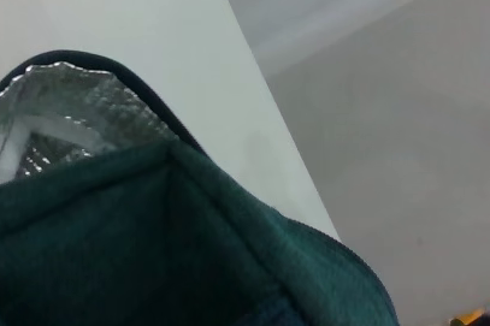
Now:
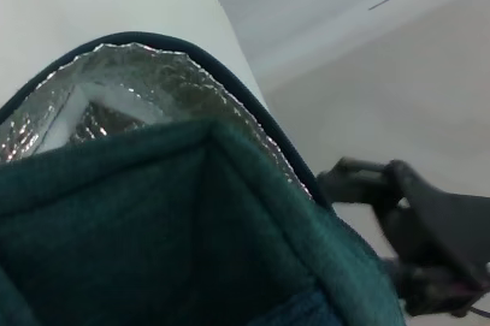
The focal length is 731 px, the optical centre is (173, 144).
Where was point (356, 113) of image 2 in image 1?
[367, 94]
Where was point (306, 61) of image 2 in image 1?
[313, 44]
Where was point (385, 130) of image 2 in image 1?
[396, 110]
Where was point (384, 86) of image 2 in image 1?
[394, 65]
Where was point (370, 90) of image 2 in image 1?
[380, 70]
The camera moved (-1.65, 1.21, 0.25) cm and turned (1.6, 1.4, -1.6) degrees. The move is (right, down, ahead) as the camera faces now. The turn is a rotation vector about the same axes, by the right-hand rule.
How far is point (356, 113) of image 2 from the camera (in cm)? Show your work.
Match in image 1: (367, 94)
Lens distortion: small
Without the rotation = (367, 94) rotated by (-1.6, -1.4, 1.6) degrees = (349, 120)
Parallax in x = 349 - 356 = -7 px, too small to triangulate
Depth by eye ≈ 149.4 cm
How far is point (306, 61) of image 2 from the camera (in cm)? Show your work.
Match in image 1: (313, 44)
Lens distortion: small
Without the rotation = (313, 44) rotated by (-1.6, -1.4, 1.6) degrees = (297, 69)
Parallax in x = 297 - 306 = -9 px, too small to triangulate
Depth by eye ≈ 129.6 cm
